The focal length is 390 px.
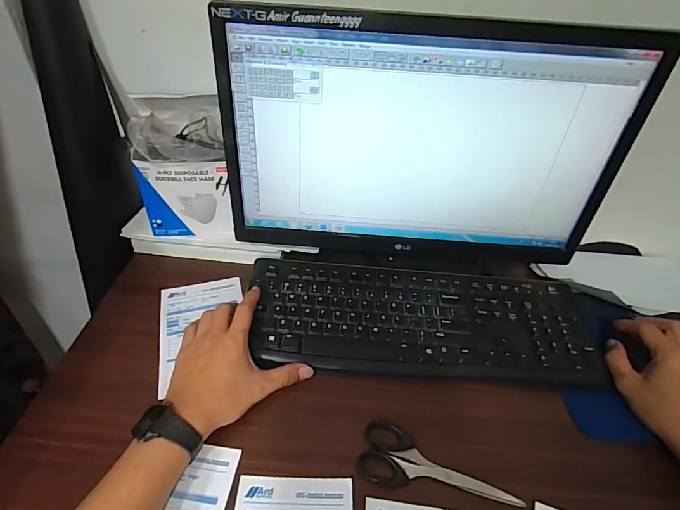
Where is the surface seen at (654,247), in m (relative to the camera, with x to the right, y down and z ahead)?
(0.573, -0.015, 0.715)

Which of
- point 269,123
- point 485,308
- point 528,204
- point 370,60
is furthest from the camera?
point 485,308

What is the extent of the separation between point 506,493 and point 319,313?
10.37 inches

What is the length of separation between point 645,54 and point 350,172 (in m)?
0.31

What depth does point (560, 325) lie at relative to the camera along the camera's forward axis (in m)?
0.50

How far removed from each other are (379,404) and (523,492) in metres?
0.15

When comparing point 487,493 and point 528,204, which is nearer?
point 487,493

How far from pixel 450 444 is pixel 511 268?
32.5 centimetres

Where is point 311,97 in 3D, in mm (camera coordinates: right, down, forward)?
(-30, -163, 392)

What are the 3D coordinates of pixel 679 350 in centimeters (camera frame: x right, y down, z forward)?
(36.7, 10.2, 42.8)

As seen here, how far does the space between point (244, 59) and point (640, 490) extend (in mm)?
569

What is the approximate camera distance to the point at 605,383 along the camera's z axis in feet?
1.48

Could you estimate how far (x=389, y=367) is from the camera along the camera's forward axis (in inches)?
17.63

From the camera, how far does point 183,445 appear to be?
349 millimetres

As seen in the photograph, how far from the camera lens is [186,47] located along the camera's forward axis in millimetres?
467

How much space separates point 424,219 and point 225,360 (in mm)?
291

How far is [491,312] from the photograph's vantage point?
50.6 cm

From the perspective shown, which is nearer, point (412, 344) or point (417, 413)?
point (417, 413)

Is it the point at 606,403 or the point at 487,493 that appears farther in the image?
the point at 606,403

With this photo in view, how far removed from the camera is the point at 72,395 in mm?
414

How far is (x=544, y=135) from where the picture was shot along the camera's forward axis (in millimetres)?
412

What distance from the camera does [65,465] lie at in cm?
36.7

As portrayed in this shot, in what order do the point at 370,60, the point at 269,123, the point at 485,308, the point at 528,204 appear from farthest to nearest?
1. the point at 485,308
2. the point at 528,204
3. the point at 269,123
4. the point at 370,60
